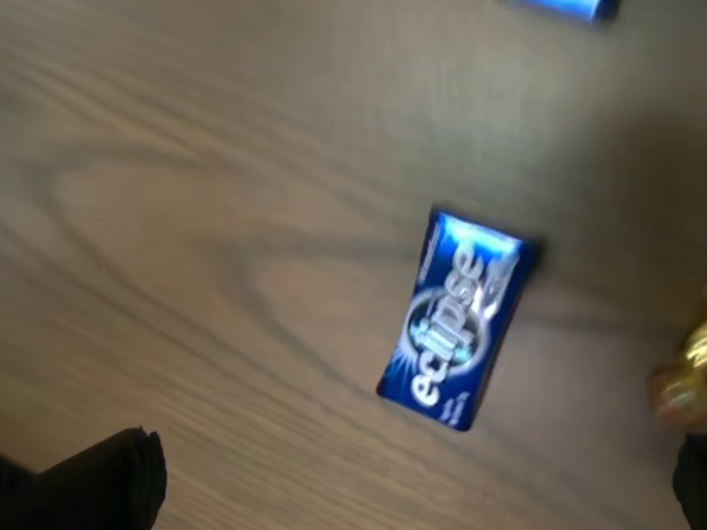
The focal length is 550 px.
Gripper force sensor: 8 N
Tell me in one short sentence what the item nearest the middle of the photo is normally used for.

It holds mints or gum for freshening breath.

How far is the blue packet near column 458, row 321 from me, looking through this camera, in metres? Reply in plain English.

Estimated at 0.186 m.

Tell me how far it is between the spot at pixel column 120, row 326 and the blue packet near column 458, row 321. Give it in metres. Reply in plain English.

Close to 0.172 m.

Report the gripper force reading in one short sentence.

The gripper force reading is 8 N.

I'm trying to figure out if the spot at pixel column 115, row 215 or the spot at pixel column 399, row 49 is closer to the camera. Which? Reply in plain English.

The spot at pixel column 399, row 49 sits closer.

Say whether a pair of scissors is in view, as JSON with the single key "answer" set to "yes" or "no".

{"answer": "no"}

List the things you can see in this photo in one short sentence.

There is a blue Eclipse pack, part of another blue item, a shiny gold item and black gripper tips over a wood-grain surface.

